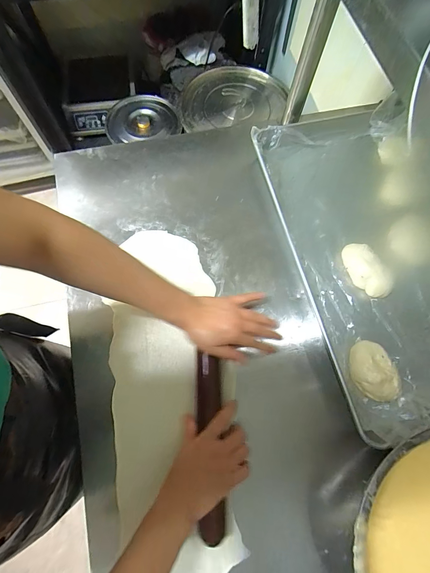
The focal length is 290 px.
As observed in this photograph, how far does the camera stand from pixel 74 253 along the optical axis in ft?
1.065

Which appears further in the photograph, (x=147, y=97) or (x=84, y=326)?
(x=147, y=97)

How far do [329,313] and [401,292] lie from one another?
15.0 centimetres

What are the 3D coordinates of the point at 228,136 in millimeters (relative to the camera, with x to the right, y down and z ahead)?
(30, -324, 636)

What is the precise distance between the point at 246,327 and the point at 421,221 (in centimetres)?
42.7

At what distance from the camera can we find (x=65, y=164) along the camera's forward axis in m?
0.619

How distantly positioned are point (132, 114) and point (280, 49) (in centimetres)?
68.0

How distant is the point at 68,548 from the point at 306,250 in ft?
4.516

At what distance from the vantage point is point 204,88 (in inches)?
48.08

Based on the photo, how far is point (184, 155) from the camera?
2.075 feet

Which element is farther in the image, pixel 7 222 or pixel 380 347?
pixel 380 347

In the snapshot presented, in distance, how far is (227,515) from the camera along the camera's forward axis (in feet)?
1.380

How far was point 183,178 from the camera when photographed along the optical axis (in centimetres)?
61.9

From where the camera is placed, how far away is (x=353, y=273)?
1.732 feet

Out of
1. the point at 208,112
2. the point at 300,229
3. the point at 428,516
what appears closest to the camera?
the point at 428,516

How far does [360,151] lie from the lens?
64.8 centimetres

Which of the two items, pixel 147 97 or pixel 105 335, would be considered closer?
pixel 105 335

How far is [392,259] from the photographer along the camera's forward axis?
56.4 cm

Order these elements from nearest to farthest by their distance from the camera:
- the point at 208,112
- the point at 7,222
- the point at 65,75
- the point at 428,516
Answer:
the point at 7,222, the point at 428,516, the point at 208,112, the point at 65,75

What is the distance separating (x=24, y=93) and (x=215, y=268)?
1.229 metres

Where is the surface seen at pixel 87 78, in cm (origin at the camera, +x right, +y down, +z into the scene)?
(-63.8, -103.9, 146.4)

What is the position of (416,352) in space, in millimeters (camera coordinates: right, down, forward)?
(353, 116, 514)

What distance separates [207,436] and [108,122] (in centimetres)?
134.5
